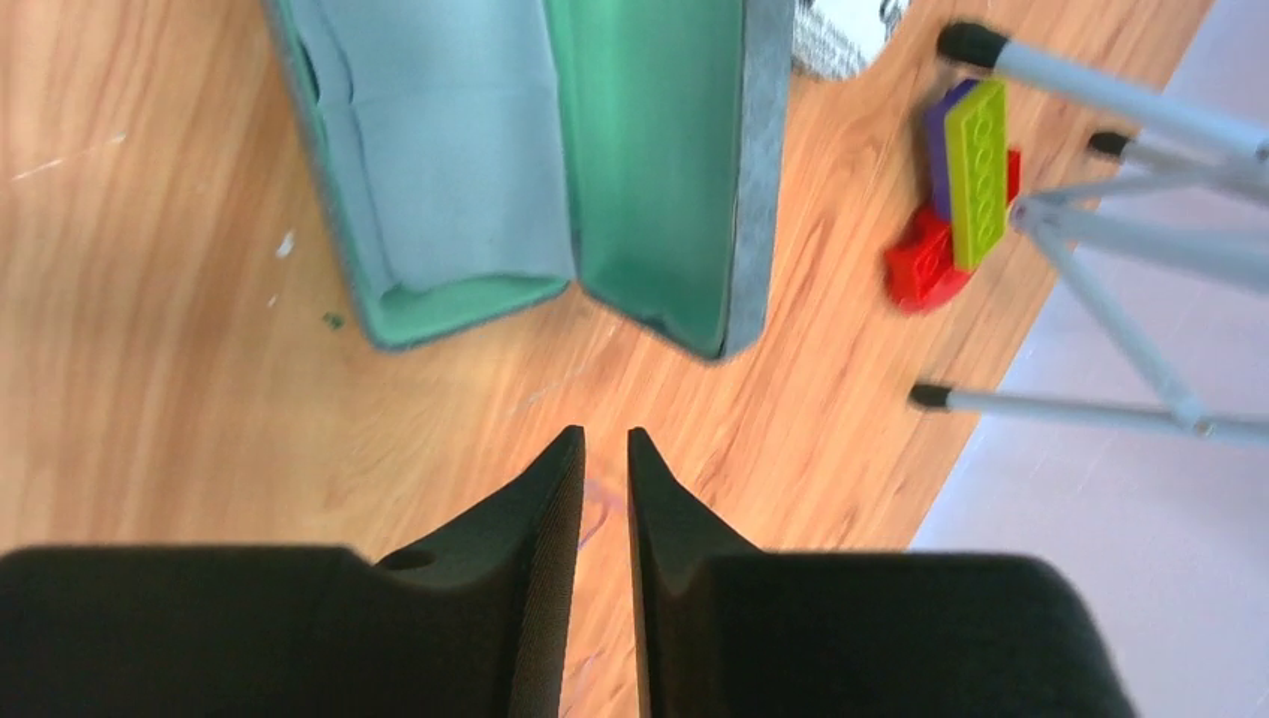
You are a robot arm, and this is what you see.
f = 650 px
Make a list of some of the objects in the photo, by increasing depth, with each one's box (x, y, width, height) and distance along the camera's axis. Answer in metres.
green box: [262, 0, 531, 359], 0.149 m
gray cloth: [293, 0, 282, 295], 0.169 m
metal tripod: [910, 22, 359, 421], 0.254 m
yellow toy block: [944, 79, 63, 193], 0.293 m
purple toy block: [925, 78, 54, 145], 0.297 m
red toy block: [884, 202, 87, 111], 0.344 m

